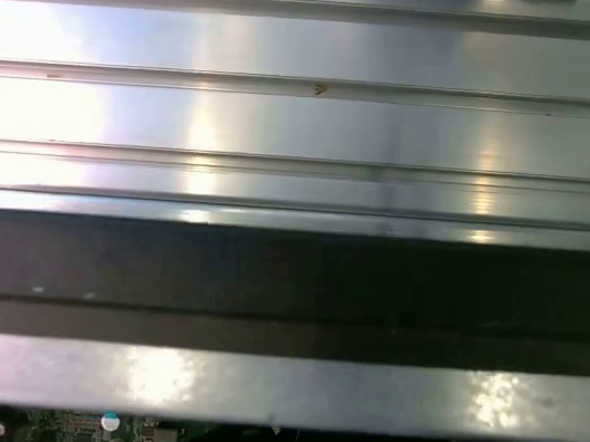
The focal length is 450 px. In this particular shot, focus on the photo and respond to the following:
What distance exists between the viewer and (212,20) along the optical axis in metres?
0.223

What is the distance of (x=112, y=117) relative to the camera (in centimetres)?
22.6

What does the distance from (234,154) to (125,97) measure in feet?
0.203

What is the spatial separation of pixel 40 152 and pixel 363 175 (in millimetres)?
164

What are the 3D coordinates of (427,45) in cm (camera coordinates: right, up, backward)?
(6.7, 8.9, -22.1)

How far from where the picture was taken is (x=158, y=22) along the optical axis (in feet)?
0.735

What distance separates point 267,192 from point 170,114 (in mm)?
63

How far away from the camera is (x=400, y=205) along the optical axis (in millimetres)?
223

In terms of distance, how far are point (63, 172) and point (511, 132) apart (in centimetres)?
22.8

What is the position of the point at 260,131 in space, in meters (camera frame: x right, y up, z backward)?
(-0.017, 0.045, -0.225)

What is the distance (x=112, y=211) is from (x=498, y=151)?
19.8cm

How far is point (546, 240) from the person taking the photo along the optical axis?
218 mm

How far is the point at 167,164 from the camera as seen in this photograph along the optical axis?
228 millimetres

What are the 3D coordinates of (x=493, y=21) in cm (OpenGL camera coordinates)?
(10.1, 10.1, -21.9)

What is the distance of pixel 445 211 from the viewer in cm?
22.1

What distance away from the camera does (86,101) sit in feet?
0.742

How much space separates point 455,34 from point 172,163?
15.8 cm

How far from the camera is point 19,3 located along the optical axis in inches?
8.84
